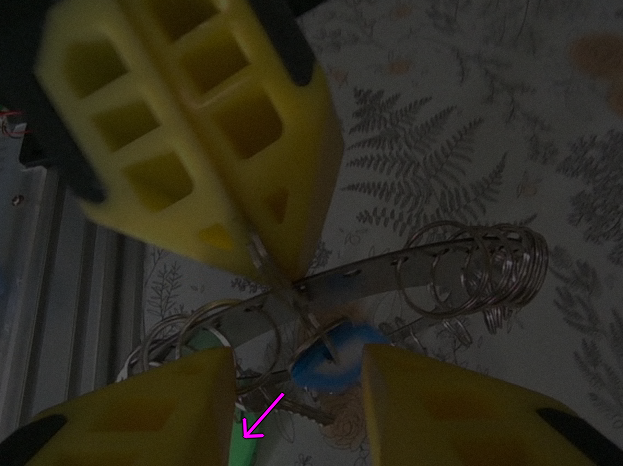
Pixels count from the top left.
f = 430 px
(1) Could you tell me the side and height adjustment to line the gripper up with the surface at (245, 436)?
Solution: Relative to where the gripper currently aims, the surface at (245, 436) lies 2.4cm to the left and 11.9cm down.
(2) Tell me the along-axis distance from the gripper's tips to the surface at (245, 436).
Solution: The fingertips would draw even with the surface at (245, 436) after a forward move of 7.0cm.
